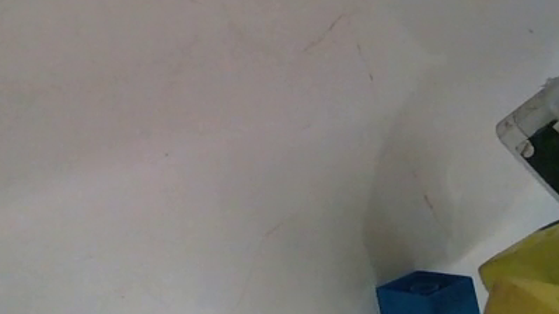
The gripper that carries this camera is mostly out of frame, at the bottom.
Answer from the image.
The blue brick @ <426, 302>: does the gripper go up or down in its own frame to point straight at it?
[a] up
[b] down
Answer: [b]
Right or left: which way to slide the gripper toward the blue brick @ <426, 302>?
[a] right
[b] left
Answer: [a]
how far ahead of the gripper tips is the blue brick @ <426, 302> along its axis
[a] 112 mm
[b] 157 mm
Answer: [a]
